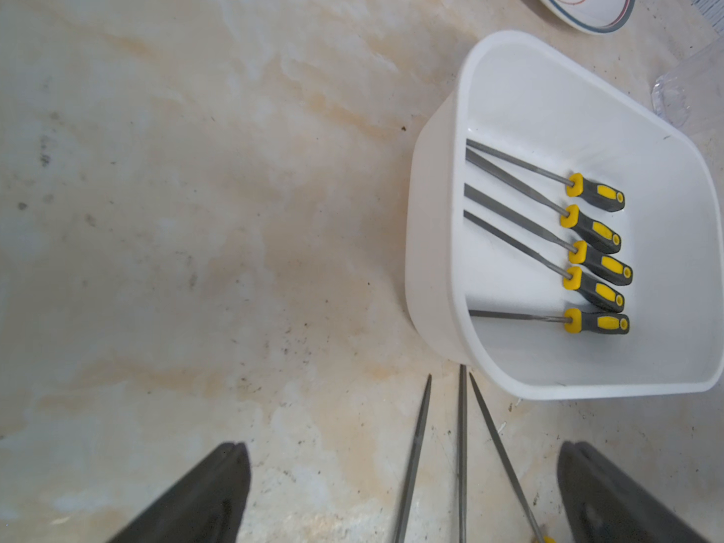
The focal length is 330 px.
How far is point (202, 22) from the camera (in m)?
0.155
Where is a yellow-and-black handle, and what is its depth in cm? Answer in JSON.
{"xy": [599, 194], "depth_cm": 25.8}
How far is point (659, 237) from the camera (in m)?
0.266
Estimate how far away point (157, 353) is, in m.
0.135
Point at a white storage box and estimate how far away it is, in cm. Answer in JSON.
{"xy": [526, 103], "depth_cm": 20.0}
